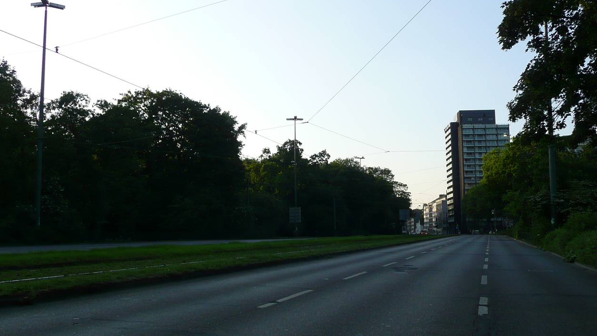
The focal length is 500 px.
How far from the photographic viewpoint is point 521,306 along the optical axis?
30.5ft

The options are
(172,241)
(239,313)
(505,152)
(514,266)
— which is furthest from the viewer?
(505,152)

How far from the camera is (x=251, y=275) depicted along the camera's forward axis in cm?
1494

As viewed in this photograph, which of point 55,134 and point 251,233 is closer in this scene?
point 55,134

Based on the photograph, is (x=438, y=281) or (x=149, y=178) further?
(x=149, y=178)

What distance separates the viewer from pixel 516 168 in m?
59.9

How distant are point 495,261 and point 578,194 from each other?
1460 centimetres

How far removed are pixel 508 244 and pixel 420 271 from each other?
29889 millimetres

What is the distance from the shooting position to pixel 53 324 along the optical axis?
7.27 meters

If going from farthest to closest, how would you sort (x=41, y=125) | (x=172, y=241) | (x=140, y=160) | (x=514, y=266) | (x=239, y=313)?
1. (x=140, y=160)
2. (x=172, y=241)
3. (x=41, y=125)
4. (x=514, y=266)
5. (x=239, y=313)

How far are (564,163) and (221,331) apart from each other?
5543 centimetres

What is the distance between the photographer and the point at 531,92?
14007mm

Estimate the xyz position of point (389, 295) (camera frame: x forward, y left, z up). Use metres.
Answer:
(10.56, -1.89, -2.67)

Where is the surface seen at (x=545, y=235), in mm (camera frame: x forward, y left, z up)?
(32702, -16105, -4358)

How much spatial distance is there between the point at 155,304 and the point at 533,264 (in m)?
16.0

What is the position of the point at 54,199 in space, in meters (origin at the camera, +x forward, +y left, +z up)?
(37.12, 17.96, -2.30)

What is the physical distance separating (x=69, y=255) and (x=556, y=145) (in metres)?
28.5

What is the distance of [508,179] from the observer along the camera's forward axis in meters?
74.6

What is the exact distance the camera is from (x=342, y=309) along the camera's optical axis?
8788 millimetres

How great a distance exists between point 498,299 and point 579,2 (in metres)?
6.45

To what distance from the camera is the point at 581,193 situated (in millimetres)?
32436

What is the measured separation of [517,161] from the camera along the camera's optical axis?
186 feet

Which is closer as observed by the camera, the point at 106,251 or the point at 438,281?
the point at 438,281
